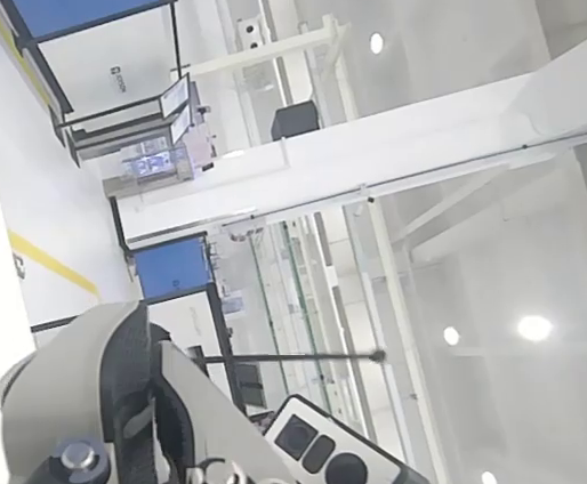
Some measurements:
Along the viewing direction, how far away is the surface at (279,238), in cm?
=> approximately 541.8 cm
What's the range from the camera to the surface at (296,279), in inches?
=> approximately 212.9 in
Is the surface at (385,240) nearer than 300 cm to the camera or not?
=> no
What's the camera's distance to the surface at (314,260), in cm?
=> approximately 551.7 cm
